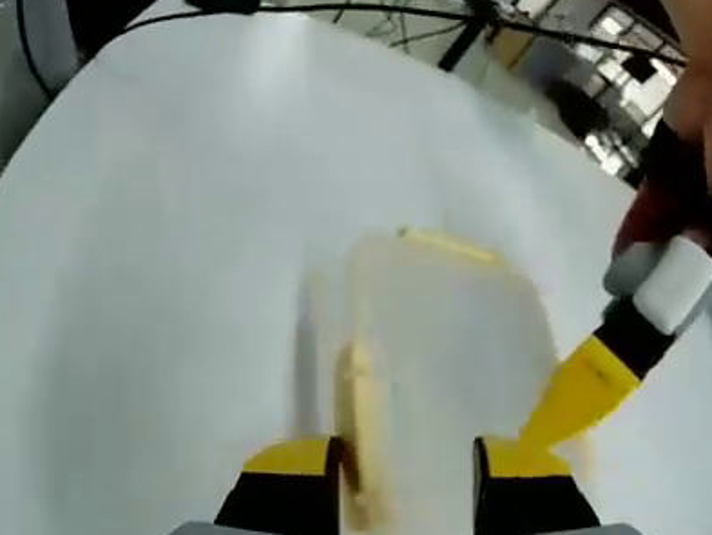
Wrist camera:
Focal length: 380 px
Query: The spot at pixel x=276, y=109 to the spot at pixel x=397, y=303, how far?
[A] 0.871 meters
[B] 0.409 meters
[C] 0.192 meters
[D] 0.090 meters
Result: C
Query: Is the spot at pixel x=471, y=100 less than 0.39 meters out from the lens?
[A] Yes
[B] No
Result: B
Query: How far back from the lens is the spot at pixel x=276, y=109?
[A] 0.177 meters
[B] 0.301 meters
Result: B
